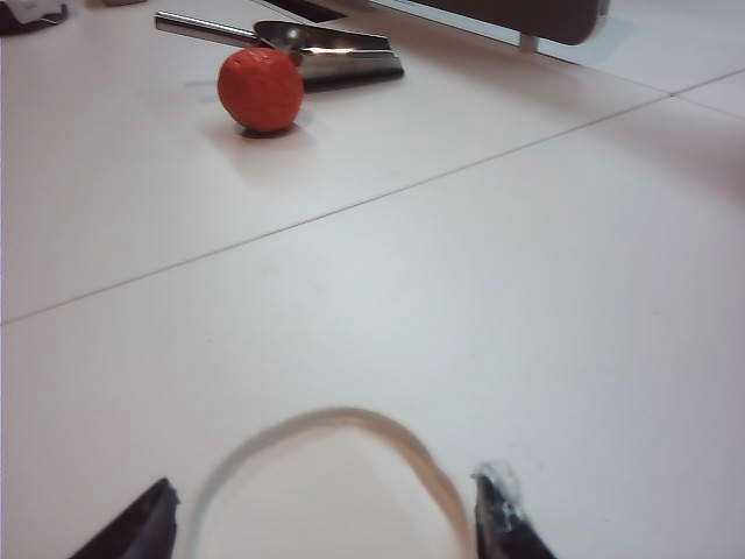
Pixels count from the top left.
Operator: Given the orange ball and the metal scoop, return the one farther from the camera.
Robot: The metal scoop.
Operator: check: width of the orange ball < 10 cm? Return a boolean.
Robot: True
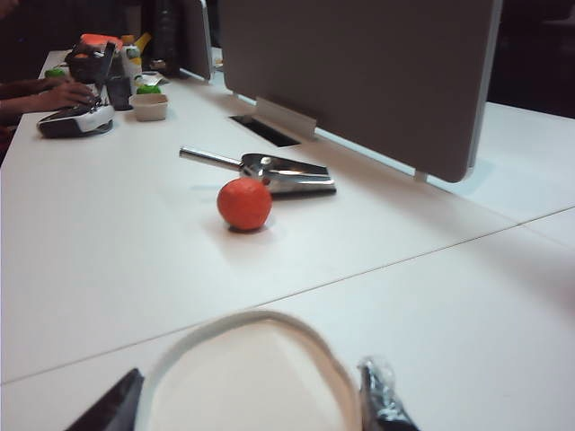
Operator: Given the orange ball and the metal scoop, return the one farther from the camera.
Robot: The metal scoop.
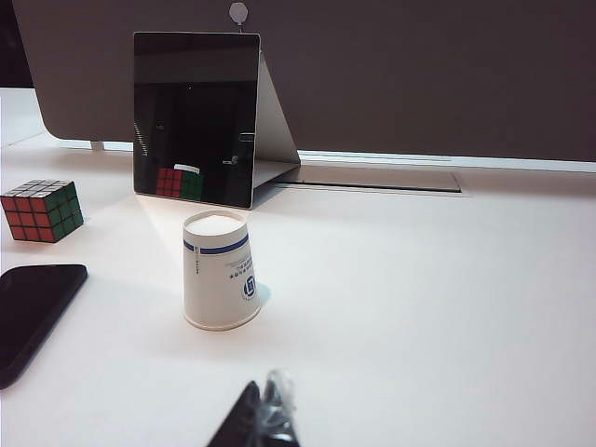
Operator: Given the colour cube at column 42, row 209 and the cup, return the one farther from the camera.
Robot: The colour cube.
